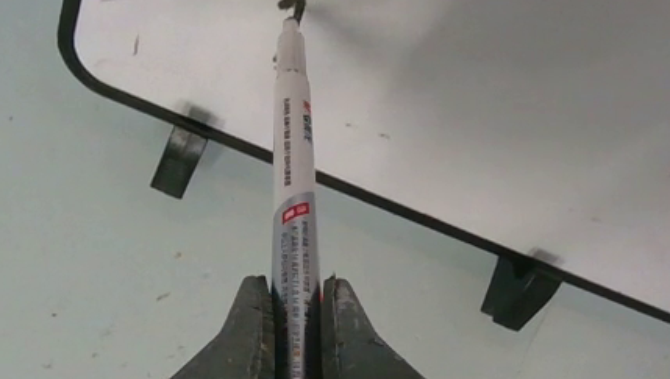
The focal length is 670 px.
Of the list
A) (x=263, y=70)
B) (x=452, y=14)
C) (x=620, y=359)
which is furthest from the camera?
(x=620, y=359)

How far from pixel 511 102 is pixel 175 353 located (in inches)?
6.27

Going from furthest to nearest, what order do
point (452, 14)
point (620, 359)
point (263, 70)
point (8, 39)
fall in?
point (620, 359)
point (8, 39)
point (263, 70)
point (452, 14)

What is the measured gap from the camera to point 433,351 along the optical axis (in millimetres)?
292

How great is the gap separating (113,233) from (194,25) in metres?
0.092

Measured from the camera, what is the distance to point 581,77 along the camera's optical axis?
0.730 feet

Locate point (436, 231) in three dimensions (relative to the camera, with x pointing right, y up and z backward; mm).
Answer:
(44, -19, -296)

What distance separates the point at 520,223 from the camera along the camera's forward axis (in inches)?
10.62

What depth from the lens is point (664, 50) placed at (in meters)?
0.214

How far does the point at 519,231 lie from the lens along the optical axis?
27.2 cm

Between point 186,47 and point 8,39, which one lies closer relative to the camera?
point 186,47

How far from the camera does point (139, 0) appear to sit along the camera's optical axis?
0.713ft

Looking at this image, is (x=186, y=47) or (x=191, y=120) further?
(x=191, y=120)

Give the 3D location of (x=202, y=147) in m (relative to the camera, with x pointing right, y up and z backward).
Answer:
(-0.050, 0.016, -0.250)

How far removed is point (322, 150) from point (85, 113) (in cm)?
9.6

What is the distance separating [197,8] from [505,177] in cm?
12.6

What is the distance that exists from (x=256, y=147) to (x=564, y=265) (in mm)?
137

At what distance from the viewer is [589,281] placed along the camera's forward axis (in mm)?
289

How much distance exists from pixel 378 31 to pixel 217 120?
0.070 meters

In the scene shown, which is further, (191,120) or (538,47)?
(191,120)

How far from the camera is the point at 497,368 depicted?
0.299 meters

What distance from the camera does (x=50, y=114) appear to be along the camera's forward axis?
26.0 cm

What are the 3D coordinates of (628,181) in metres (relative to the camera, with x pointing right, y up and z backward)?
(0.107, 0.003, -0.251)
